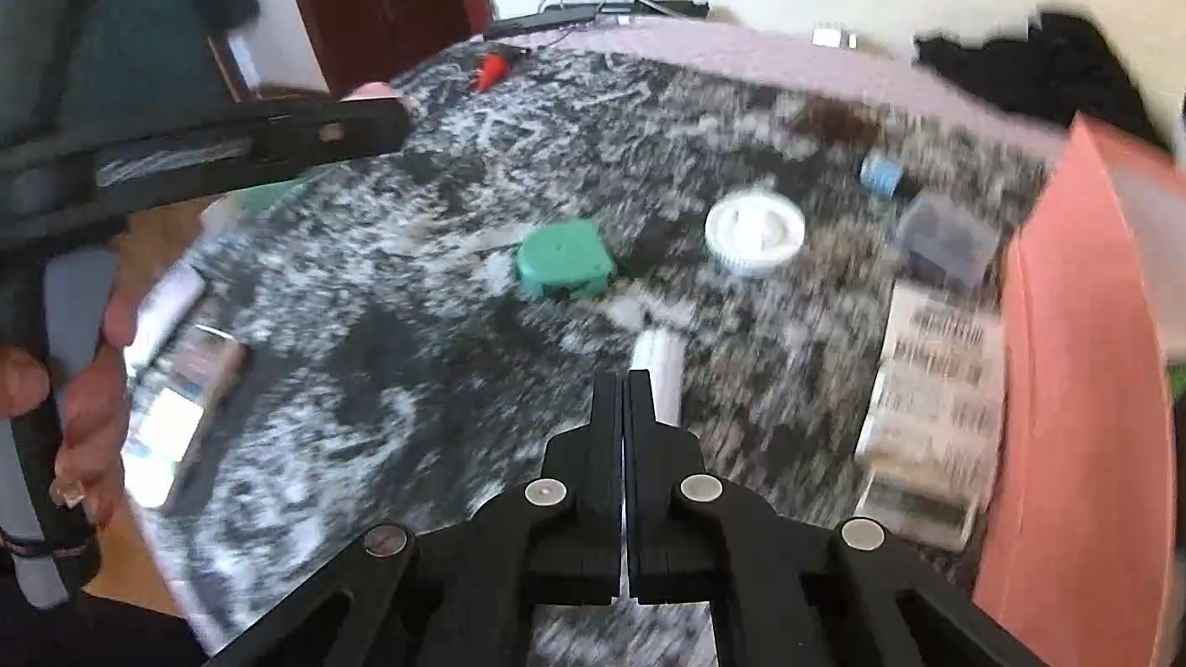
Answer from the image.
Question: In terms of the image's left and right, which way does the green case seen at (566, 260) go to reach the white lid?
Answer: Right

Question: Would the green case seen at (566, 260) be too wide to fit between fingers spread 100 millimeters apart? Yes or no?
Answer: No

